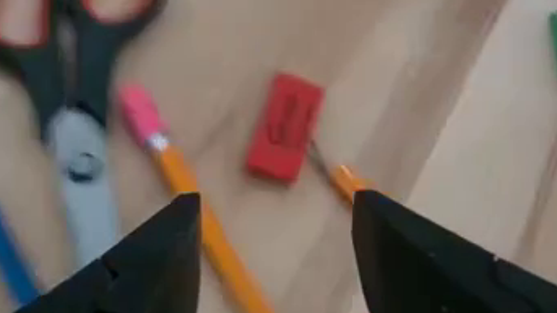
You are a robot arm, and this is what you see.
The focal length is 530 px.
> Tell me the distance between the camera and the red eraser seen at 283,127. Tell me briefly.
I'd estimate 19.5 centimeters.
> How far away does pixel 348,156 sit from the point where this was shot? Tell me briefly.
I'd say 20.2 centimeters.
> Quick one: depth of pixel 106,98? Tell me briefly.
Its depth is about 18.2 centimeters.
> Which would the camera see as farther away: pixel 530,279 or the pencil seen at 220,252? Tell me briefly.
The pencil seen at 220,252, it's more distant.
